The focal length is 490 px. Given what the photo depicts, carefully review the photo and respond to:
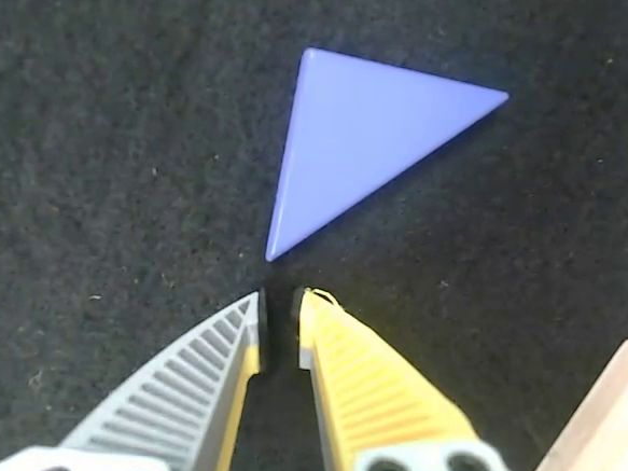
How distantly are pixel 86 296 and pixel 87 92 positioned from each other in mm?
49

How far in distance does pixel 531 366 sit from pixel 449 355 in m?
0.02

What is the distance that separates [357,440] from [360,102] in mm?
72

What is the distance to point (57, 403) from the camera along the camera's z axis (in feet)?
0.40

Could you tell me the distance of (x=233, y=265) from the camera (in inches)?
4.76

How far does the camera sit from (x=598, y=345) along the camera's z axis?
0.14 m

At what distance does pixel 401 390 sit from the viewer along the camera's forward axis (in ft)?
0.30

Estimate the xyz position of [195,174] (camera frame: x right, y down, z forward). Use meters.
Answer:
(-0.028, -0.015, 0.116)

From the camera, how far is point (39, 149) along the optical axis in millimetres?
111

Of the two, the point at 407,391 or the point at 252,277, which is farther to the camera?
the point at 252,277

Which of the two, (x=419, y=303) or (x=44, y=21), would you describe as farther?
(x=419, y=303)

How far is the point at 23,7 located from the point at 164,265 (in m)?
0.07

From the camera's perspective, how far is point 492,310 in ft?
0.43

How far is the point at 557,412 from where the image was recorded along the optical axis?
0.14m

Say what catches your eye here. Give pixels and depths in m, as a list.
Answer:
- purple triangle (362, 143): 0.115 m

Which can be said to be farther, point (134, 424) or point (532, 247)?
point (532, 247)

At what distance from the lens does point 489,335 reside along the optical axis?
13.3cm

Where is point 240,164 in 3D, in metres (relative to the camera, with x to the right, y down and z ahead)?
(-0.018, -0.017, 0.117)
